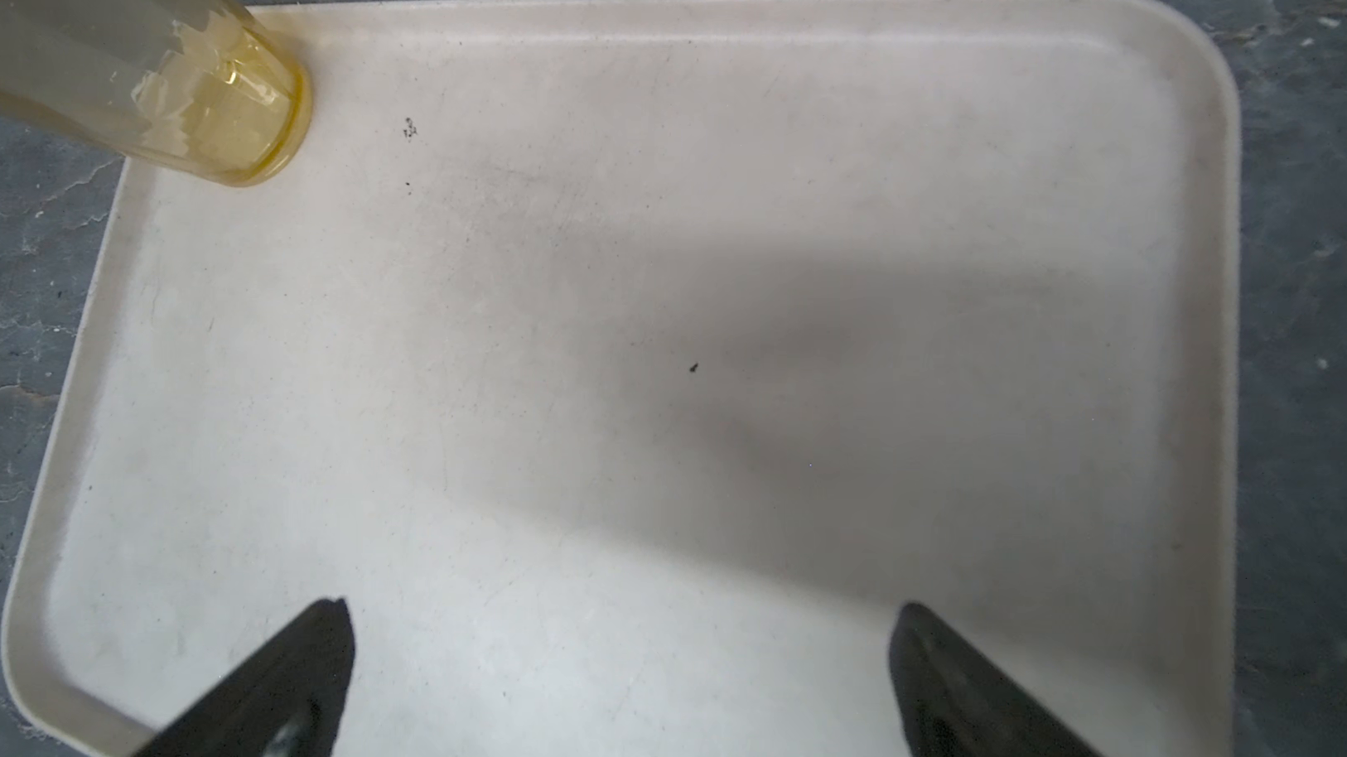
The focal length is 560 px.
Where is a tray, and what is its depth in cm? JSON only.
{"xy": [707, 326], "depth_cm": 17.7}
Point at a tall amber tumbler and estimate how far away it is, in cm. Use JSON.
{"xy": [38, 6], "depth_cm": 14.9}
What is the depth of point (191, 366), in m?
0.226
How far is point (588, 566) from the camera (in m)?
0.174
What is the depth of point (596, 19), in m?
0.200
